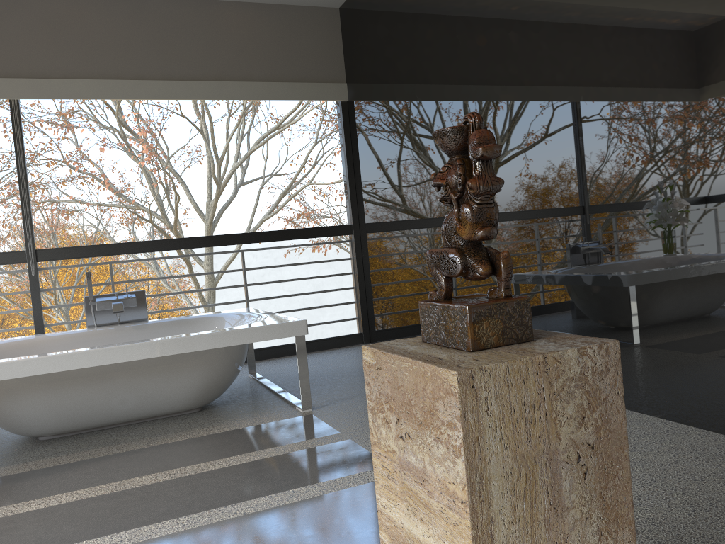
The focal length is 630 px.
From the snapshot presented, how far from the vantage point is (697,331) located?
2544 mm

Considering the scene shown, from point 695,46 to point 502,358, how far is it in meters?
2.11

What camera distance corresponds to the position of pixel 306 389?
3.45 meters

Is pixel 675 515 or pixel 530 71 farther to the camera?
pixel 530 71

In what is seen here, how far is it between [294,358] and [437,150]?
2.12 m

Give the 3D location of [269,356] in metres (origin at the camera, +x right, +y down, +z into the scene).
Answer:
(-0.79, 0.77, 5.32)

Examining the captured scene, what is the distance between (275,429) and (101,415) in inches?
38.9

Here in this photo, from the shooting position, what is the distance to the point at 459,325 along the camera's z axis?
987 millimetres

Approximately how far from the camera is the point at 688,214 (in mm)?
2526

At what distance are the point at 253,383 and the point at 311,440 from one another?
154 centimetres

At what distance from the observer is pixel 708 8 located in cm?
236

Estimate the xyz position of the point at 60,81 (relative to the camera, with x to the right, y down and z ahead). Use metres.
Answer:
(-2.25, -1.37, 4.68)

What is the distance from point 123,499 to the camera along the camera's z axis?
2.40 meters

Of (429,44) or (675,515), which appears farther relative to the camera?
(429,44)

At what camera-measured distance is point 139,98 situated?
490 cm

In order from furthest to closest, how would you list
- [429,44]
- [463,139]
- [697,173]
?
[429,44]
[697,173]
[463,139]

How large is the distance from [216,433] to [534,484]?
8.40 ft

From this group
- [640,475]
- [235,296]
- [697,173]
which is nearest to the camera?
[640,475]

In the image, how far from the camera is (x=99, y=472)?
9.01 ft

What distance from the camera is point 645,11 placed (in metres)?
2.62

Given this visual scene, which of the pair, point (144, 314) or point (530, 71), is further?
point (144, 314)

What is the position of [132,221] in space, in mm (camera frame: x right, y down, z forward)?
(-7731, -1488, 21061)

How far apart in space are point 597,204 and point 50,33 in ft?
13.4
